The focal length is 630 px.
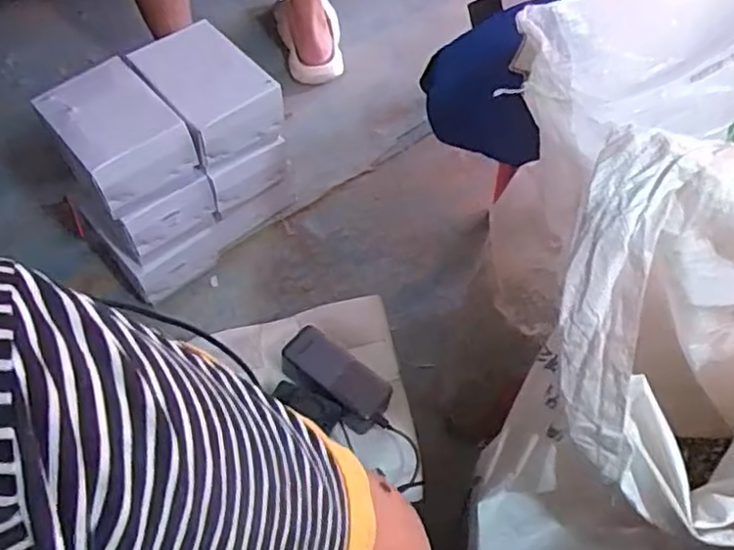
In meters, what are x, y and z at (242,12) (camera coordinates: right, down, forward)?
(-0.278, -0.585, 1.410)

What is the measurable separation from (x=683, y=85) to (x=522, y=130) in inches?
15.74

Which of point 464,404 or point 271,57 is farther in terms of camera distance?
point 271,57

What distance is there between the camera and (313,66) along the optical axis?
48.72 inches

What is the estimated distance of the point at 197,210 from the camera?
91.0 centimetres

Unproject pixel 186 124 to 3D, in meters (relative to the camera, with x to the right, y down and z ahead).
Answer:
(-0.230, -0.192, 0.808)

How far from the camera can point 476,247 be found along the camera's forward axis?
1.06 metres

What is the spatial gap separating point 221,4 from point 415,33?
0.44 metres

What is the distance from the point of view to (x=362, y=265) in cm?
106.1

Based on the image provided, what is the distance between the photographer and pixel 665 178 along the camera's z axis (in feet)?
1.26

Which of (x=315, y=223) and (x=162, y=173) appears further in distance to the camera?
(x=315, y=223)

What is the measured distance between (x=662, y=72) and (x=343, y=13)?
1093mm

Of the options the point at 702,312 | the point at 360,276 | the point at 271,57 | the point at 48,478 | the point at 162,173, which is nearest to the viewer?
the point at 48,478

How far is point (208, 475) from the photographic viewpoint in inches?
10.48

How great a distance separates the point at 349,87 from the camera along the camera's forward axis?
4.120ft

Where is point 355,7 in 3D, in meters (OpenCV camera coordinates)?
(-0.026, -0.621, 1.469)

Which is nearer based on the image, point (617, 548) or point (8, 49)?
point (617, 548)

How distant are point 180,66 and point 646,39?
24.00 inches

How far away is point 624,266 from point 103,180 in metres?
0.62

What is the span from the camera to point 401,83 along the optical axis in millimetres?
1262

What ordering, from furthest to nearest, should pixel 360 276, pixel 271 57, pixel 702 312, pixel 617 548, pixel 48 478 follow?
pixel 271 57 > pixel 360 276 > pixel 617 548 > pixel 702 312 > pixel 48 478

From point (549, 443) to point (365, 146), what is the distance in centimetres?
78.1

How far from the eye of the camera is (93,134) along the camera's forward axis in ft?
2.56
